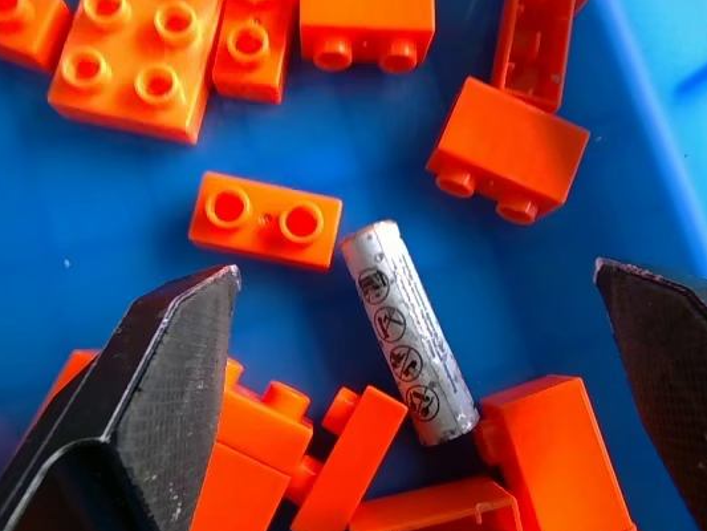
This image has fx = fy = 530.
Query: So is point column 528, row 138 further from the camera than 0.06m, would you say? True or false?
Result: true
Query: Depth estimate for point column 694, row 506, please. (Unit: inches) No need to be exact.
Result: Depth: 3in.
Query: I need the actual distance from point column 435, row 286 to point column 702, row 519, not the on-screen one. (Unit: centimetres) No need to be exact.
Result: Best guess: 7cm.
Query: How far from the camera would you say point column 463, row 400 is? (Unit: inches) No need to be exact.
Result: Roughly 4in from the viewpoint.
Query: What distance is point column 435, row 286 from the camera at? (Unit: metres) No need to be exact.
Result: Maybe 0.13m.
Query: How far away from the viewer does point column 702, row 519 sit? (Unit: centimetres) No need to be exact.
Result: The camera is 7cm from point column 702, row 519.
